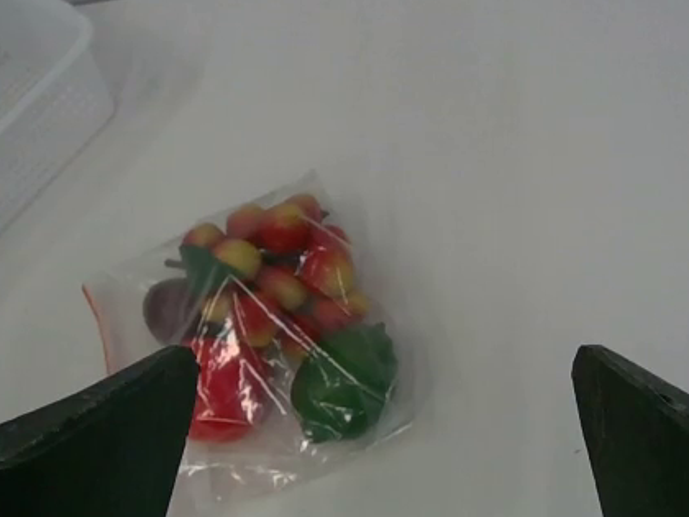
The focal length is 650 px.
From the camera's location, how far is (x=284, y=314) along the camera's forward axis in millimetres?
453

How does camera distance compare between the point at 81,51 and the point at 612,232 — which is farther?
the point at 81,51

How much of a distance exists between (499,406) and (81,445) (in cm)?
38.4

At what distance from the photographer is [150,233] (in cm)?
62.5

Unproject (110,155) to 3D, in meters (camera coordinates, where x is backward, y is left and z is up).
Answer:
(-0.696, 0.244, 0.108)

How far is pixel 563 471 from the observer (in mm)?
411

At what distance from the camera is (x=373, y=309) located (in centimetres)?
51.1

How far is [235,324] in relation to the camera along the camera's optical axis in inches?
17.98

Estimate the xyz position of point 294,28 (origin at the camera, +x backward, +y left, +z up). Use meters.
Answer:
(-0.707, 0.053, 0.249)

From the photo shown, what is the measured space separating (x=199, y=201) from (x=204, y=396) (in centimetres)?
23.2

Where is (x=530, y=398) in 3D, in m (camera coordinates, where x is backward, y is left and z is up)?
(-0.440, -0.131, -0.098)

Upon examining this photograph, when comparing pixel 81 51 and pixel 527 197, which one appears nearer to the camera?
pixel 527 197

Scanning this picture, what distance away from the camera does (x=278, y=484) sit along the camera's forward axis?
468mm

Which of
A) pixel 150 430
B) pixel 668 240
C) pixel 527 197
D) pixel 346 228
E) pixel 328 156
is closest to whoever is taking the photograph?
pixel 150 430

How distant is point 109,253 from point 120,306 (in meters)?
0.063

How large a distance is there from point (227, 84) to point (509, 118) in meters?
0.308

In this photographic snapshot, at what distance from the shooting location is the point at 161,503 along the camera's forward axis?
0.432 ft

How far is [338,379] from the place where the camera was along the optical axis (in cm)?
42.7

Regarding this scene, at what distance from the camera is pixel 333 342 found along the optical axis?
0.441 meters

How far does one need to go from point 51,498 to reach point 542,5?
0.637 meters

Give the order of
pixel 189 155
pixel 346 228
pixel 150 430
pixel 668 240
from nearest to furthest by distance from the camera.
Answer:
1. pixel 150 430
2. pixel 668 240
3. pixel 346 228
4. pixel 189 155

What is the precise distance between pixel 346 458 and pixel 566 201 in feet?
0.864

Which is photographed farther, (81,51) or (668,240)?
(81,51)
